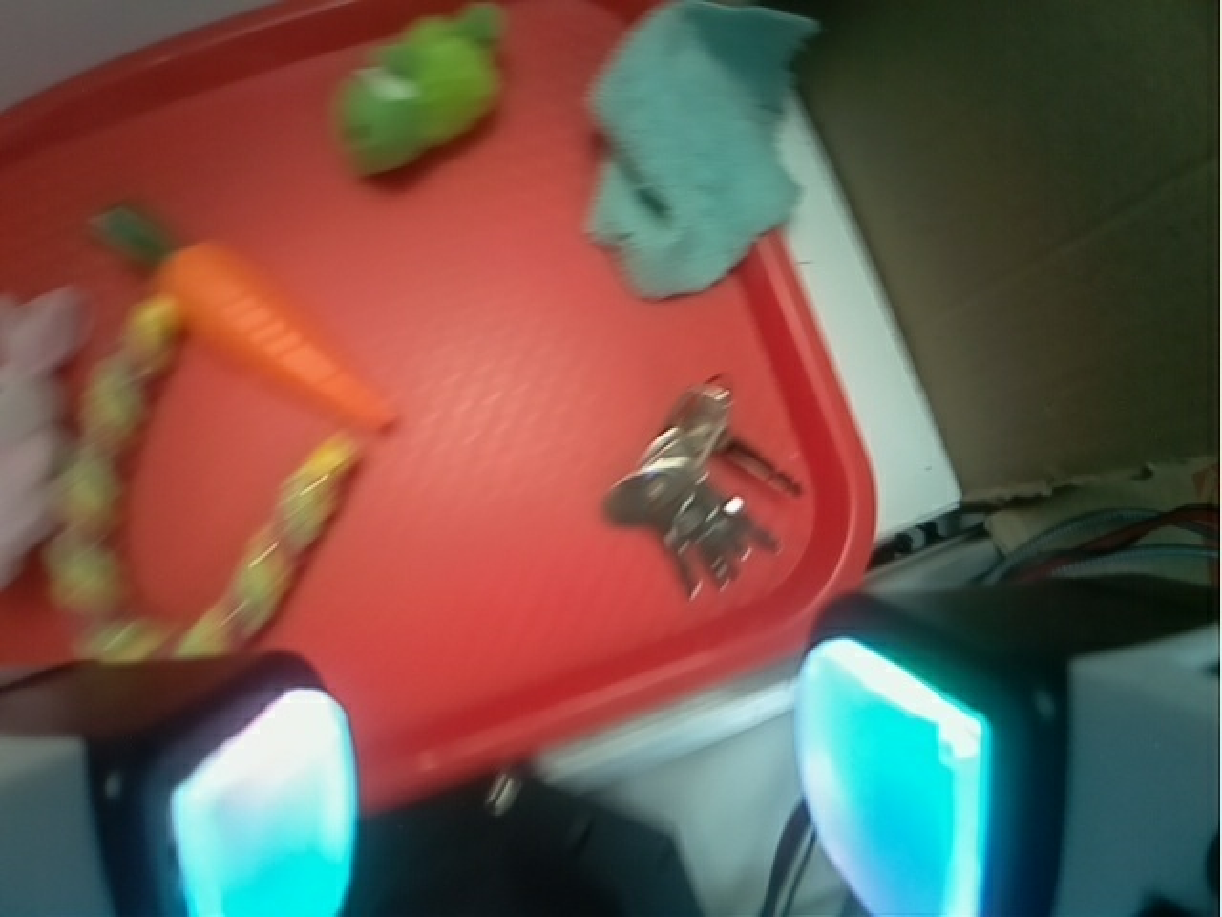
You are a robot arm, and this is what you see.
Suppose the orange toy carrot is dragged straight away from the pink plush bunny. Which way does it move in the camera's view, left or right?
right
Numbering the items starting from the image's right edge, which gets number 1, the orange toy carrot or the pink plush bunny?
the orange toy carrot
